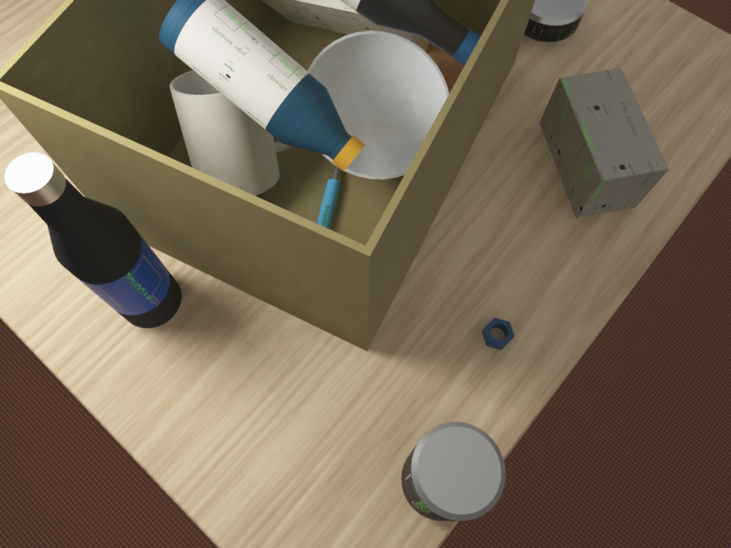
From the viewpoint of this photo, the bottle seen at column 258, row 77 is 46 centimeters away.
In the comparison between the can seen at column 454, row 473 and pixel column 623, row 53, the closer to the camera is the can seen at column 454, row 473.
Pixel column 377, row 397 appears at a camera distance of 54 centimeters.
From the lens, pixel column 612, row 372 is about 142 centimeters away.
The vector from the can seen at column 454, row 473 to the bottle seen at column 258, row 77 has a length of 33 centimeters.
The bowl seen at column 381, row 98 sits 61 centimeters from the camera.
From where the picture was taken, pixel column 399, row 105 is about 61 centimeters away.
The segment joining pixel column 399, row 105 and pixel column 377, row 397 has a length of 30 centimeters.
